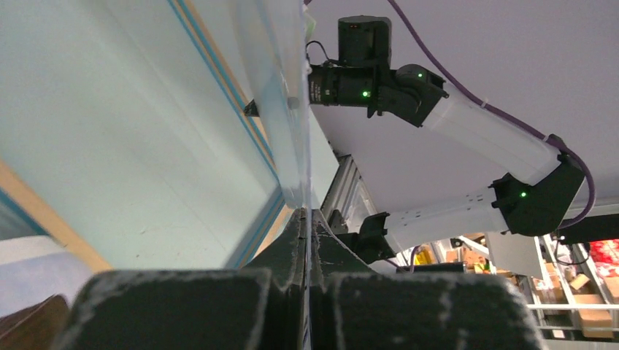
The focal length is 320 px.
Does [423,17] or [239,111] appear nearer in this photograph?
[239,111]

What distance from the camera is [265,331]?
3.5 centimetres

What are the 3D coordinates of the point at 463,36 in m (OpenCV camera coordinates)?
(0.313, -0.288, 0.646)

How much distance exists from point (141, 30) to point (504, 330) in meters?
0.479

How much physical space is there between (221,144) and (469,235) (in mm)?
1455

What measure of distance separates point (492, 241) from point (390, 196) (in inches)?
20.84

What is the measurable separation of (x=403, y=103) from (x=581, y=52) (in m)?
0.467

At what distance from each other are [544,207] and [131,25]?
1.967ft

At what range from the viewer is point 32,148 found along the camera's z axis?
0.901 ft

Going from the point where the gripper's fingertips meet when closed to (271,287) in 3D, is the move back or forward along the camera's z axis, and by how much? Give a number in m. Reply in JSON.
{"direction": "back", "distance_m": 0.112}

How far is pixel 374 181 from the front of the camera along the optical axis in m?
0.930

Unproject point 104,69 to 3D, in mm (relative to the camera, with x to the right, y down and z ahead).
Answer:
(-230, -118, 345)

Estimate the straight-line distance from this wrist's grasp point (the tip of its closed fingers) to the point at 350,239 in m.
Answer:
0.504

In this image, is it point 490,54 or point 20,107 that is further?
point 490,54

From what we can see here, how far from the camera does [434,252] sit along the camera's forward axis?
1328mm

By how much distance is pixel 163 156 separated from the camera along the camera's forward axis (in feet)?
1.270

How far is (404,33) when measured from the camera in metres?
0.672

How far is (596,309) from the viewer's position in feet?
9.631

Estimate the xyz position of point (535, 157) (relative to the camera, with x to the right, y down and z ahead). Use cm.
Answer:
(29.9, -2.4, 41.6)

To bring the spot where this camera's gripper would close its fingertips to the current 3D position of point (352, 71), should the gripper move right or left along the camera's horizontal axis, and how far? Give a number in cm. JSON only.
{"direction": "right", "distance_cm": 5.6}

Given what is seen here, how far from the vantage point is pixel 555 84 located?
0.645 m

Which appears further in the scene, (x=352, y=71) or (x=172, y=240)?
(x=352, y=71)

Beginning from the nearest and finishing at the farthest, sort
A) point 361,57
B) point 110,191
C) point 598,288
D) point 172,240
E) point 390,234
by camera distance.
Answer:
point 110,191, point 172,240, point 361,57, point 390,234, point 598,288

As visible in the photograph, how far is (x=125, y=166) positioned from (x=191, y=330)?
368 mm

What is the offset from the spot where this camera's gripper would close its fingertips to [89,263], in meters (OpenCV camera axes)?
(-0.201, 0.061, 0.134)

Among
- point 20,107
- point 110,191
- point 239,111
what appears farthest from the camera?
point 239,111

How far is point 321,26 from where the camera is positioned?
708mm
